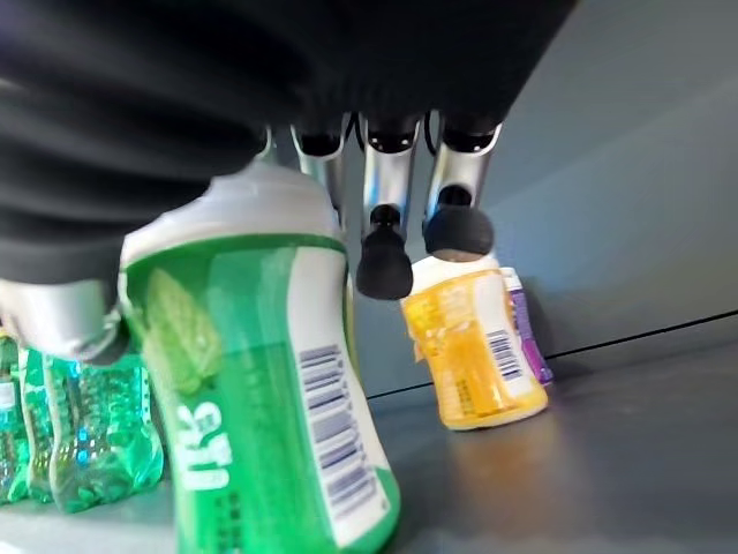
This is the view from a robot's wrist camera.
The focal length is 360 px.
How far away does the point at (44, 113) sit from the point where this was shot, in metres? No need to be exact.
Estimated at 0.04m.
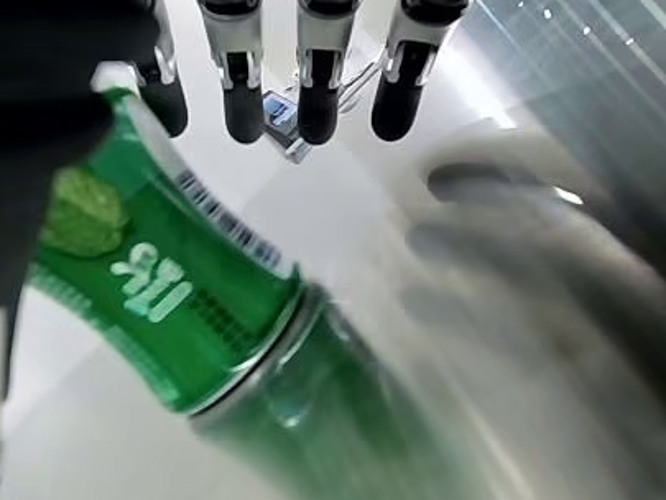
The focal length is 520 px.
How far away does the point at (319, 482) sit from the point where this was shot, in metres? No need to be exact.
Estimated at 0.18m.
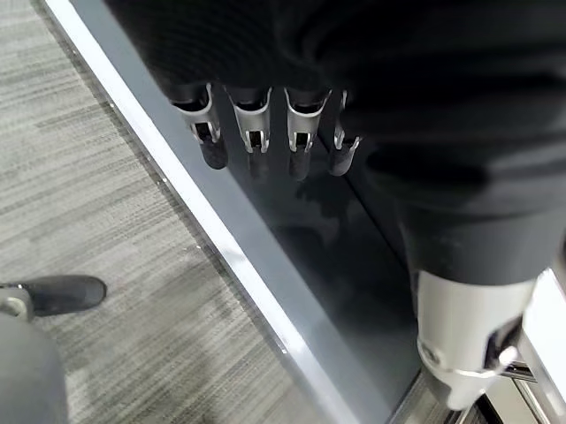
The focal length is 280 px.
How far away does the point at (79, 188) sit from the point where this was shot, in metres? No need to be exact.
Estimated at 0.48m.
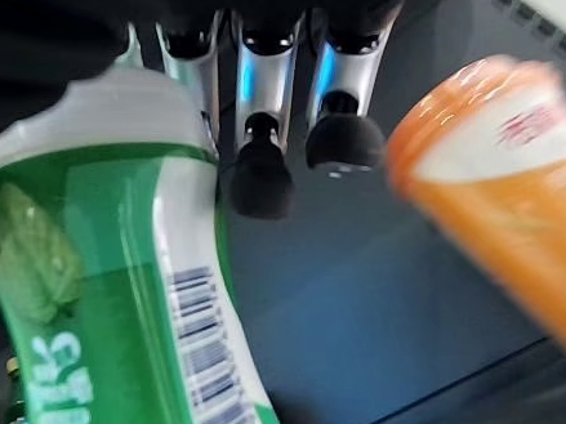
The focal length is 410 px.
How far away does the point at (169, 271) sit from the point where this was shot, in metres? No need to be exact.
Estimated at 0.08m.
